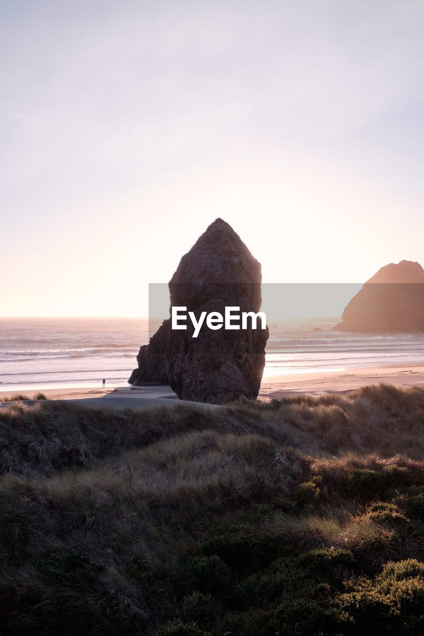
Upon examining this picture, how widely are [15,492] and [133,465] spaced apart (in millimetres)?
2565

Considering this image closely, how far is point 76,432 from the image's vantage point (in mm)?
10203

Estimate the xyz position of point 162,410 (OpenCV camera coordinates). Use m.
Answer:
(-1.35, 2.54, 12.23)

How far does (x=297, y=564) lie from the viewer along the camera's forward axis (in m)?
5.03

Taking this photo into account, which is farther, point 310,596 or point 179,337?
point 179,337

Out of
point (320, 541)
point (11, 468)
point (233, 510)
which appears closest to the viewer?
point (320, 541)

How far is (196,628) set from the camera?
417 centimetres

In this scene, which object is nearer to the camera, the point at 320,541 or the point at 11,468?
the point at 320,541

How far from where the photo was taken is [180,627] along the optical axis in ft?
13.7

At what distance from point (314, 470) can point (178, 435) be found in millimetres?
4075

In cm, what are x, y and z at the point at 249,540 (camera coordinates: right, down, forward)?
(47, 278, 559)

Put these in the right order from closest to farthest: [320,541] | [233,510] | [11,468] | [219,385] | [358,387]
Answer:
1. [320,541]
2. [233,510]
3. [11,468]
4. [219,385]
5. [358,387]

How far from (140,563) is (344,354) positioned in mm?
48963

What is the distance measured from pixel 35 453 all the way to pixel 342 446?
25.8 feet

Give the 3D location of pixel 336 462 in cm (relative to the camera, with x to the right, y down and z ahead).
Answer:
(239, 277, 857)

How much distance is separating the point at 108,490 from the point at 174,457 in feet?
7.72

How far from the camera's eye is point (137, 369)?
93.3 ft

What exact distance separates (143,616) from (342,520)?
3089mm

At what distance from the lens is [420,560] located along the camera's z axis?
5.11m

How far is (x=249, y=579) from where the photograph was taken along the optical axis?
4953 millimetres

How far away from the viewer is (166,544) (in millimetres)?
5855

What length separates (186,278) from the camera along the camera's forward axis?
18.3 metres

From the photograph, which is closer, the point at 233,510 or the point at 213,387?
the point at 233,510
